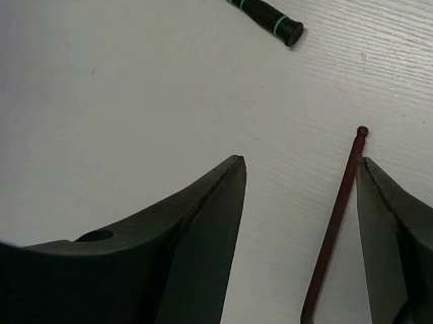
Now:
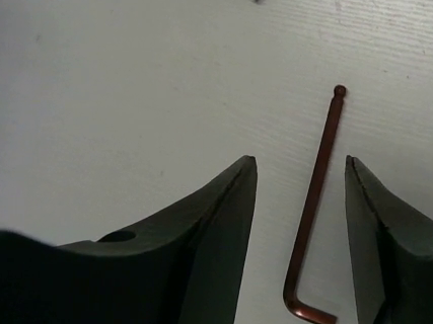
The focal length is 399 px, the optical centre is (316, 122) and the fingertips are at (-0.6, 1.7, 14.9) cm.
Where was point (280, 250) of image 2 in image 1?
[299, 276]
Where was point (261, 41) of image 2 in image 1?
[293, 83]
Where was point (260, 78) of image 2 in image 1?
[290, 117]
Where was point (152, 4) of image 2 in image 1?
[198, 47]
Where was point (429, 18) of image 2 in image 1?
out of view
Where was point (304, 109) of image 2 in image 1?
[329, 147]
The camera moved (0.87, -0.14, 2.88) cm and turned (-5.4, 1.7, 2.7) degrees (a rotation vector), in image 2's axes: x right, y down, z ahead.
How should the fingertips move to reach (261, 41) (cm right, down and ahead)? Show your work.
Same point in image 1: (293, 83)
Lens distortion: small
With the camera's turn undone = (293, 83) rotated by (5.4, -1.7, -2.7) degrees = (278, 46)
Parallax in x = 278 − 261 = 17 px
Pixels from centre = 278 − 316 = -38 px
Depth = (focal length × move right − pixels from centre × move ahead) / parallax = (399 × 0.87 − (-38) × 2.88) / 17 = (347.13 − (-109.44)) / 17 = 456.57 / 17 = 26.9 cm
Right of the camera = (x − centre x) × depth / focal length = (261 − 316) × 26.9 / 399 = -3.7 cm
Down from the camera = (y − centre y) × depth / focal length = (41 − 122) × 26.9 / 399 = -5.5 cm
From the fingertips = (right, down, depth) − fingertips = (-3.7, -5.5, 26.9) − (-0.6, 1.7, 14.9) = (-3.1, -7.2, 12.0) cm
Between the fingers? no
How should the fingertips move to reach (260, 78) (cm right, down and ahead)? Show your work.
Same point in image 1: (290, 117)
Lens distortion: small
With the camera's turn undone = (290, 117) rotated by (5.4, -1.7, -2.7) degrees = (277, 81)
Parallax in x = 277 − 260 = 17 px
Pixels from centre = 277 − 316 = -39 px
Depth = (focal length × move right − pixels from centre × move ahead) / parallax = (399 × 0.87 − (-39) × 2.88) / 17 = (347.13 − (-112.32)) / 17 = 459.45 / 17 = 27.0 cm
Right of the camera = (x − centre x) × depth / focal length = (260 − 316) × 27.0 / 399 = -3.8 cm
Down from the camera = (y − centre y) × depth / focal length = (78 − 122) × 27.0 / 399 = -3.0 cm
From the fingertips = (right, down, depth) − fingertips = (-3.8, -3.0, 27.0) − (-0.6, 1.7, 14.9) = (-3.2, -4.7, 12.1) cm
Between the fingers? no
